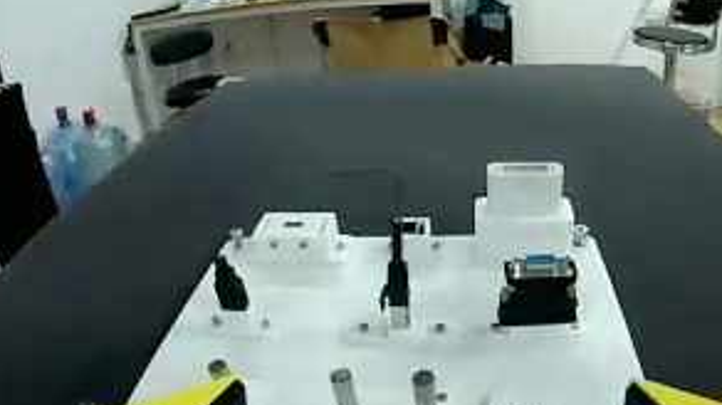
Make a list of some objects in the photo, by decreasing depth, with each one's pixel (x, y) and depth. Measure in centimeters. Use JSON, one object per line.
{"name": "black stool", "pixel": [189, 45], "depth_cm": 209.4}
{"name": "white connector block", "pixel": [525, 208], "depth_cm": 30.5}
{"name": "black connector plug", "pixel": [231, 292], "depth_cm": 25.8}

